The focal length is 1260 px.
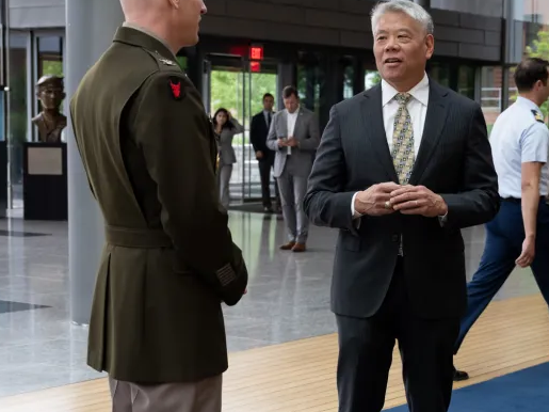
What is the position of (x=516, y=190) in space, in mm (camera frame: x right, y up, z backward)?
(1323, 88, -6841)

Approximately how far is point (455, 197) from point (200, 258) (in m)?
1.14

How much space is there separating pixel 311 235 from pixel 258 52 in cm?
507

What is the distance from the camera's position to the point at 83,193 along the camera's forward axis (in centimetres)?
816

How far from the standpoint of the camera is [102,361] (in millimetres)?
3014

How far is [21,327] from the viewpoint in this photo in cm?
853

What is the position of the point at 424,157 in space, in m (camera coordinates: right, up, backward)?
(0.46, 0.15, -3.85)

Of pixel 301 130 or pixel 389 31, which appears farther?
pixel 301 130

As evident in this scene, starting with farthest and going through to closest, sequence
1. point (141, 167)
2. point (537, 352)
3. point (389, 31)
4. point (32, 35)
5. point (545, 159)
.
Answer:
point (32, 35), point (537, 352), point (545, 159), point (389, 31), point (141, 167)

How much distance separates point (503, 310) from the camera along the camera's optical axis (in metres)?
9.67

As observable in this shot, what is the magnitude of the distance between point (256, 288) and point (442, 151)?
6.89 meters

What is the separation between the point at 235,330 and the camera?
334 inches

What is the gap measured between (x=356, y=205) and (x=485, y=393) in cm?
312

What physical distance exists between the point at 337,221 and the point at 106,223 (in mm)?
978

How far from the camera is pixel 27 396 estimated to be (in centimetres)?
644

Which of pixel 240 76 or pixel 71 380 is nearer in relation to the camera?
pixel 71 380

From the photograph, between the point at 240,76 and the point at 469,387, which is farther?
the point at 240,76

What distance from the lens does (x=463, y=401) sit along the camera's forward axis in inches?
250

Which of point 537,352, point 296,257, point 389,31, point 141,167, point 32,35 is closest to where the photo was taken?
point 141,167

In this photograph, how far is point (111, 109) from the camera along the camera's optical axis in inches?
114

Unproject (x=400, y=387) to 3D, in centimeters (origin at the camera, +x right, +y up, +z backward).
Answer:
(67, -98, -673)

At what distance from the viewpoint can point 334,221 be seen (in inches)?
151

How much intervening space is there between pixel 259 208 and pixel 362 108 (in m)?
16.3
